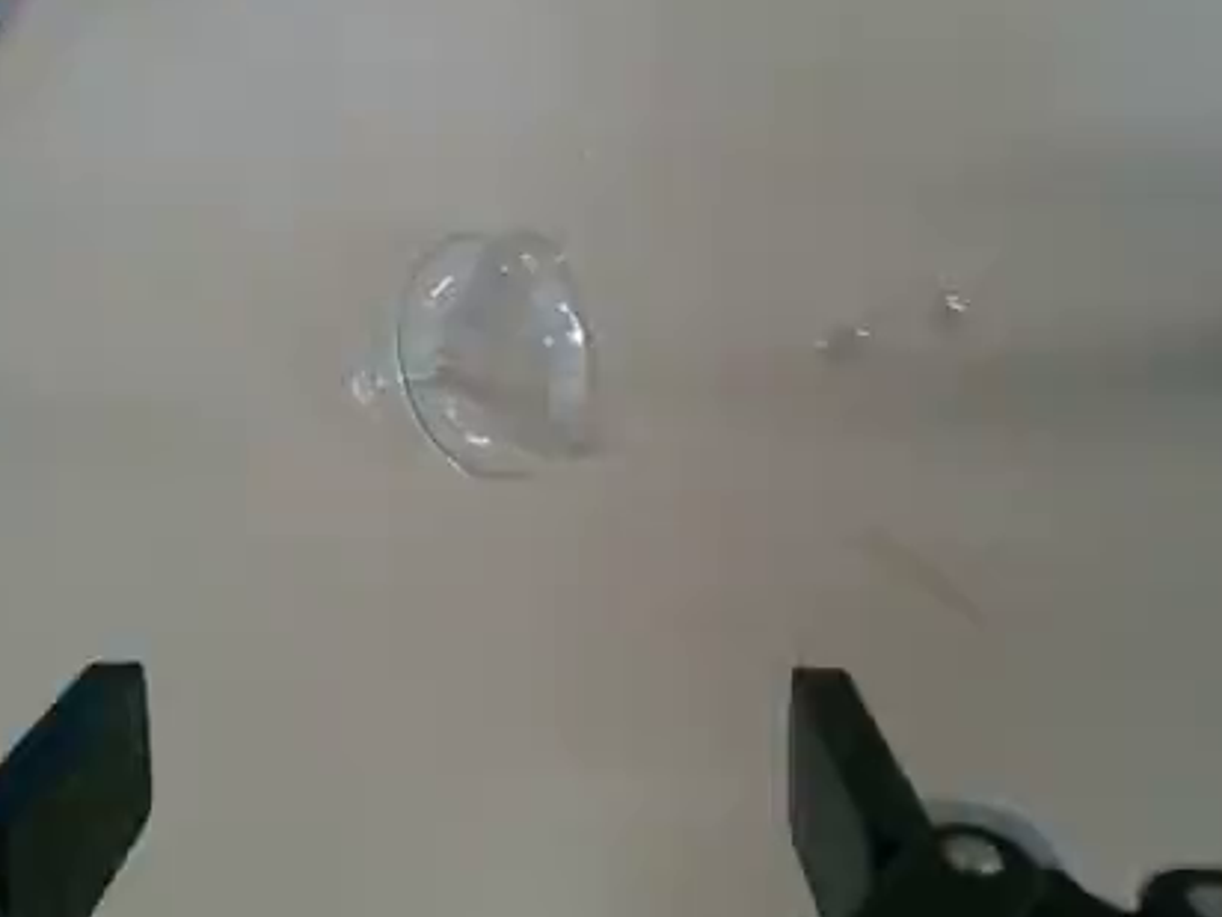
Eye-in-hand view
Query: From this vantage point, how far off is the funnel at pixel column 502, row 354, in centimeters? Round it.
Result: 57
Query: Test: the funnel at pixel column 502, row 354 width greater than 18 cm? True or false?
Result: false
